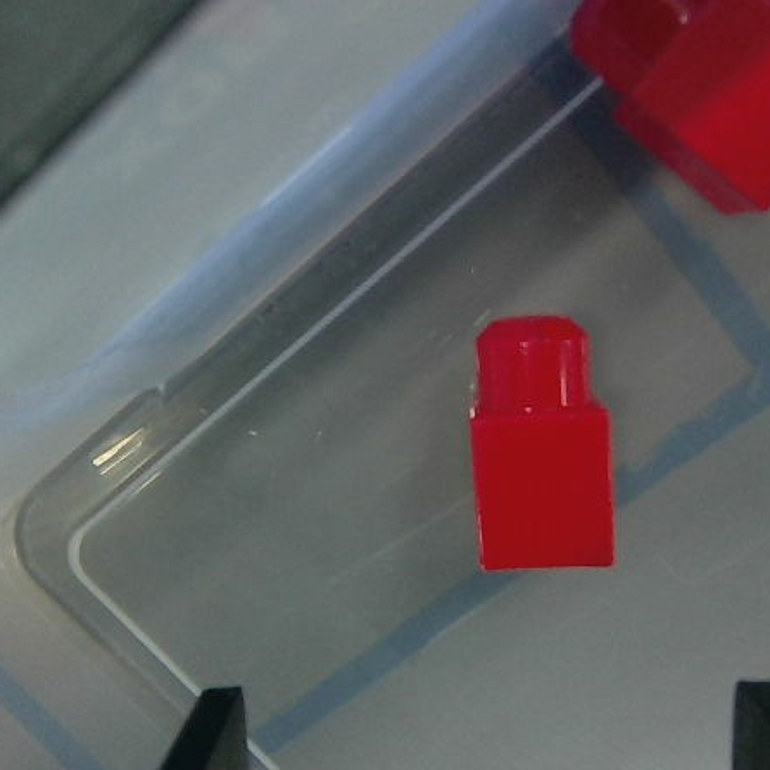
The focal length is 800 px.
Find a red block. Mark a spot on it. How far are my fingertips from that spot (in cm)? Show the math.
Where the fingertips would meet: pixel (484, 701), depth ~ 16.0 cm
Red block: pixel (539, 423), depth ~ 17.8 cm
Forward = object depth - fingertip depth = 17.8 - 16.0 = 1.8 cm
Right of the fingertips ~ 1.4 cm
Down from the fingertips ~ -5.5 cm
Total distance = sqrt(forward**2 + right**2 + down**2) = sqrt(1.8**2 + 1.4**2 + (-5.5)**2) = 6.0 cm
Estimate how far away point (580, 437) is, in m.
0.178
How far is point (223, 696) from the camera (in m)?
0.139
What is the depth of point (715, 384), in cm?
21.0
